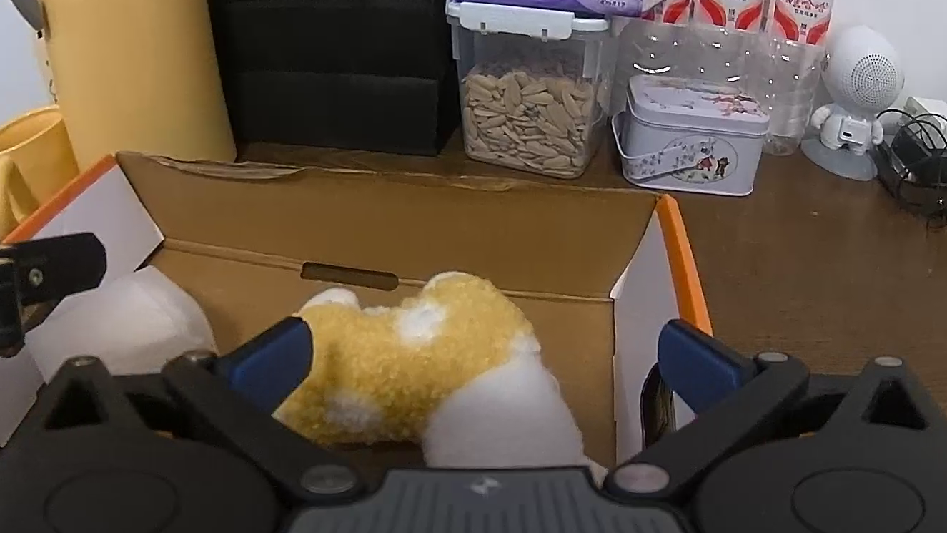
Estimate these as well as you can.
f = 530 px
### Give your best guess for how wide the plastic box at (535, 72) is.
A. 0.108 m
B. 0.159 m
A. 0.108 m

